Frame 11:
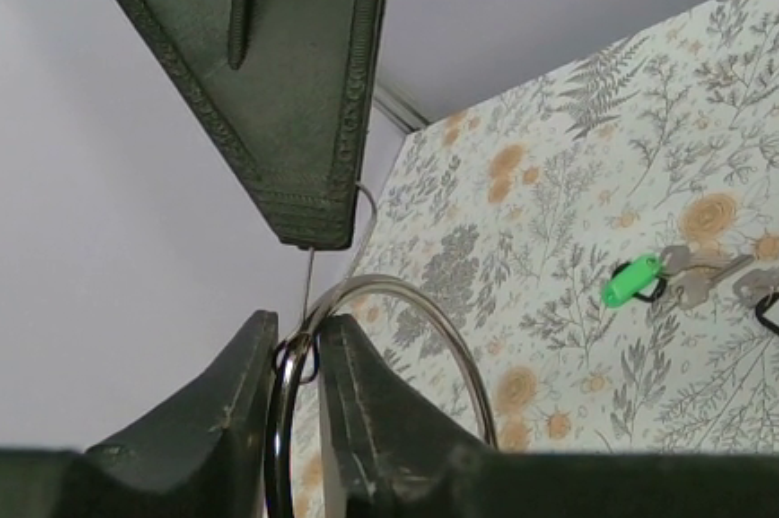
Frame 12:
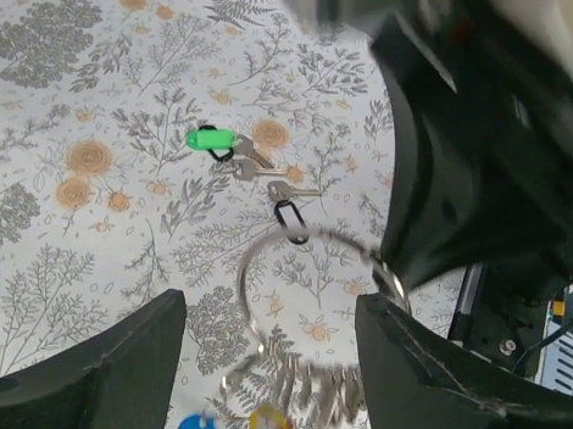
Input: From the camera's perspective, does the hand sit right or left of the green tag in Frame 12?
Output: right
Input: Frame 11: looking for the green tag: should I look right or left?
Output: right
